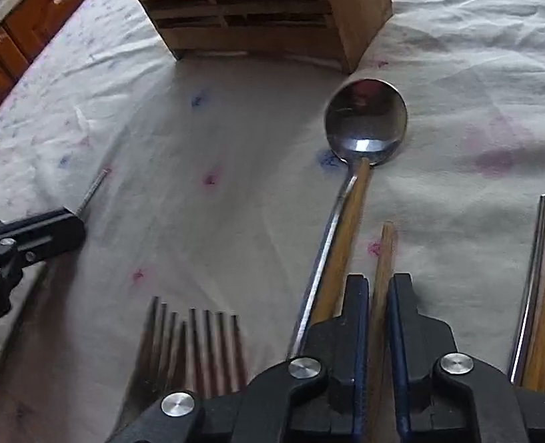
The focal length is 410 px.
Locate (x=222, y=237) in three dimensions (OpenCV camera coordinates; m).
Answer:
(-0.021, 0.007, 0.167)

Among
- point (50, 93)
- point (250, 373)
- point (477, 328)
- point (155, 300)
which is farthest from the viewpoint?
point (50, 93)

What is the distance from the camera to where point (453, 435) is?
61 mm

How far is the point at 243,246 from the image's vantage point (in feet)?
0.527

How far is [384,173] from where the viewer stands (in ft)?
0.494

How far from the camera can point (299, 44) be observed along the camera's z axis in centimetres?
19.2

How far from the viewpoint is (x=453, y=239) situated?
0.126 meters

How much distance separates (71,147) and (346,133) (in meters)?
0.203

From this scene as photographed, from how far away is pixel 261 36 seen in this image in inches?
7.95

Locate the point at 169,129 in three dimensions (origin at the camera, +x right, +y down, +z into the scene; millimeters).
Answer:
(-59, -49, 220)

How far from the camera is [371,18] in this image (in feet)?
0.609

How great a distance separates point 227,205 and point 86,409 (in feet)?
0.368

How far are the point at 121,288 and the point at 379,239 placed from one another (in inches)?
4.53

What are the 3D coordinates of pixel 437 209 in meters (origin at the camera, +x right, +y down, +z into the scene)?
(0.057, -0.004, 0.134)

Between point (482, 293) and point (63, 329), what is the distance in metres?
0.185

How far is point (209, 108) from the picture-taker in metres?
0.215

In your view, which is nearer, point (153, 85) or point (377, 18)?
point (377, 18)

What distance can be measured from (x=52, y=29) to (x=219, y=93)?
1.065 meters

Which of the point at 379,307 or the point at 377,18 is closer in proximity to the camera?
the point at 379,307

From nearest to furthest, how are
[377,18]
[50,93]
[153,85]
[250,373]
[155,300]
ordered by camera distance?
[250,373]
[155,300]
[377,18]
[153,85]
[50,93]

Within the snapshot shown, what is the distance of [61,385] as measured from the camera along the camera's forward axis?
0.166 meters

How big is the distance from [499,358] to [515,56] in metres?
0.135

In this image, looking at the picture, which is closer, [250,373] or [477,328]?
[477,328]
